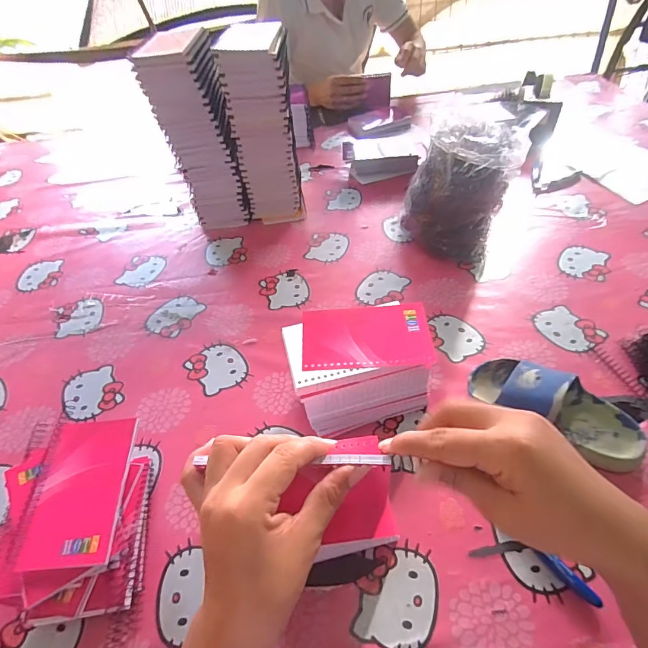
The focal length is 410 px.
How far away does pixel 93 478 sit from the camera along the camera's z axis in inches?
15.05

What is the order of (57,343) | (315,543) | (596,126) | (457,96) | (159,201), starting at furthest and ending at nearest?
(457,96)
(596,126)
(159,201)
(57,343)
(315,543)

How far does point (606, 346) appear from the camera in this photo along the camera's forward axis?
525 millimetres

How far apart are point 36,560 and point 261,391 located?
0.871 feet

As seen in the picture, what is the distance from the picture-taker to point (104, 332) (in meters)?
0.611

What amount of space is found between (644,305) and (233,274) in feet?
2.003

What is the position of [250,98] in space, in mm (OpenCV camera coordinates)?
(-109, -335, 607)

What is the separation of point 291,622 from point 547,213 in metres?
0.726

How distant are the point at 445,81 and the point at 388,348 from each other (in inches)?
67.14

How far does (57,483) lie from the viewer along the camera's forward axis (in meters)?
0.384

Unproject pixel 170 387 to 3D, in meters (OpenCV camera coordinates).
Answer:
(-0.201, 0.083, 0.536)

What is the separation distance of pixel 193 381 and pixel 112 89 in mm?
1545

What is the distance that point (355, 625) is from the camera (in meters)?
0.352

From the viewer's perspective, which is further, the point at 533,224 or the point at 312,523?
the point at 533,224

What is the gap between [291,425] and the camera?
48.8cm

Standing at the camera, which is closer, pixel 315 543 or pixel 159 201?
pixel 315 543

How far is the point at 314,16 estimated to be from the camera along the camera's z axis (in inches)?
44.24

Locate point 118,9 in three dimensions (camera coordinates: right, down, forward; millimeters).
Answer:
(-715, -1095, 1424)

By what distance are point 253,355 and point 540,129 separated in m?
0.777

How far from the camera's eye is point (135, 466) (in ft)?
1.367

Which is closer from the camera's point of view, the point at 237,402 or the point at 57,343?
the point at 237,402

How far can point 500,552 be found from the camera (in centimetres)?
38.0

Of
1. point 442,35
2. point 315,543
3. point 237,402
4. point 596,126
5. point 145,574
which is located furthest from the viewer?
point 442,35
